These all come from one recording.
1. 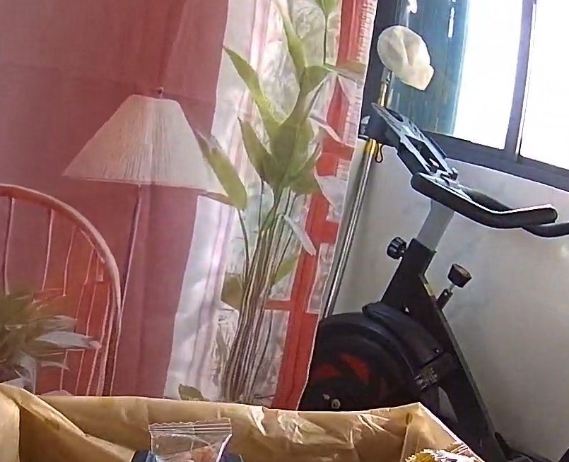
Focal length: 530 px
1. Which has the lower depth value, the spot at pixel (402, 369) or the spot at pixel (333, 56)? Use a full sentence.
Out of the spot at pixel (402, 369) and the spot at pixel (333, 56), closest to the camera is the spot at pixel (333, 56).
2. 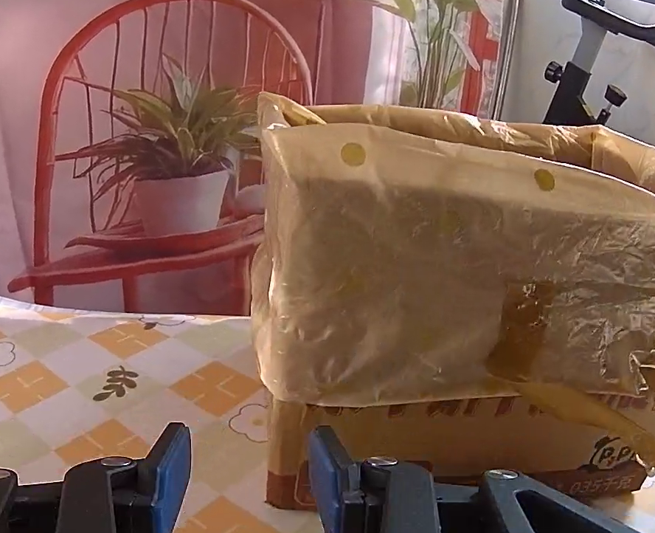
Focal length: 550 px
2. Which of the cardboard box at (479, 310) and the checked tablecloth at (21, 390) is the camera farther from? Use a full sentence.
Between the cardboard box at (479, 310) and the checked tablecloth at (21, 390), the more distant from the lens is the checked tablecloth.
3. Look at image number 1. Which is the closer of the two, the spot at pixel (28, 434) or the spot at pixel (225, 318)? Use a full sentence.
Comparing how far the spot at pixel (28, 434) and the spot at pixel (225, 318) are from the camera, the nearer is the spot at pixel (28, 434).
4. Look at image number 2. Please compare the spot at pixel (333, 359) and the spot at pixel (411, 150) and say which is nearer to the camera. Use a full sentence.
Of the spot at pixel (333, 359) and the spot at pixel (411, 150), the camera is closer to the spot at pixel (411, 150).
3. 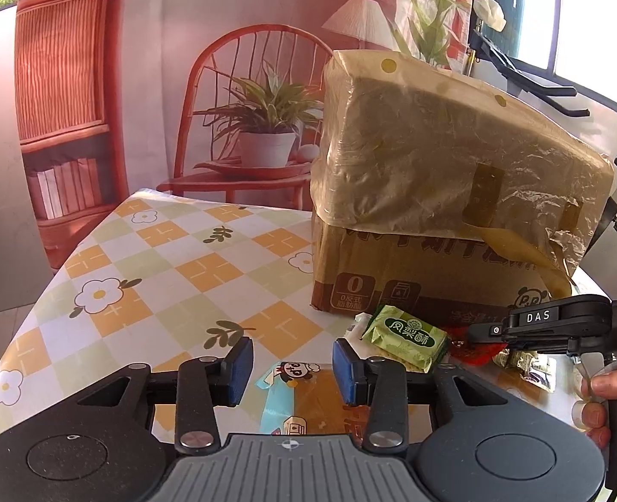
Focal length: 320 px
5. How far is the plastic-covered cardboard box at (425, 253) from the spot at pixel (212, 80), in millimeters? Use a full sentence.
As the crow flies, the plastic-covered cardboard box at (425, 253) to the spot at pixel (212, 80) is 533 millimeters.
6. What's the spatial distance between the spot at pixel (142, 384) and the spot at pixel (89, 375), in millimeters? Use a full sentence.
Going straight from the spot at pixel (142, 384) to the spot at pixel (89, 375) covers 187 millimeters.
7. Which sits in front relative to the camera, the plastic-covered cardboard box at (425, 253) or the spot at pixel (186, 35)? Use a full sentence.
Of the plastic-covered cardboard box at (425, 253) and the spot at pixel (186, 35), the shallower in depth is the plastic-covered cardboard box at (425, 253).
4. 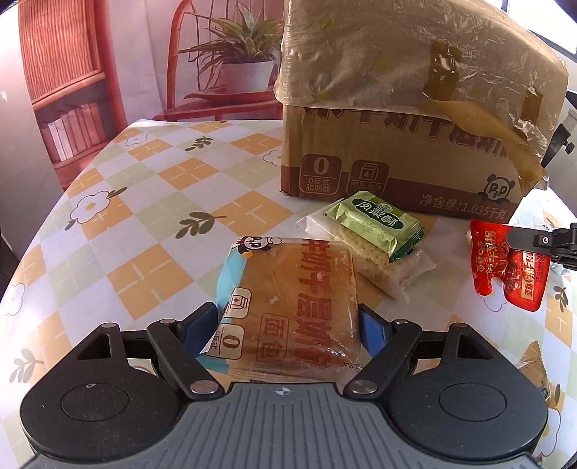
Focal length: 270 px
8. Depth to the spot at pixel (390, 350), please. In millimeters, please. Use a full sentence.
The spot at pixel (390, 350) appears at a camera distance of 77 millimeters.
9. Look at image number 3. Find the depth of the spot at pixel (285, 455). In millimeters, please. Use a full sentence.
The depth at the spot at pixel (285, 455) is 54 millimeters.
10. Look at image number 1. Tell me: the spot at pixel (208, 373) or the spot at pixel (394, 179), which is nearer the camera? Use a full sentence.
Looking at the spot at pixel (208, 373) and the spot at pixel (394, 179), the camera sits closer to the spot at pixel (208, 373).
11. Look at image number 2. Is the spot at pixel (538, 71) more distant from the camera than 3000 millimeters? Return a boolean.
False
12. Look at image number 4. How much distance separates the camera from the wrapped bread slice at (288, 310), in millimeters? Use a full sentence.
The distance from the camera to the wrapped bread slice at (288, 310) is 124 millimeters.
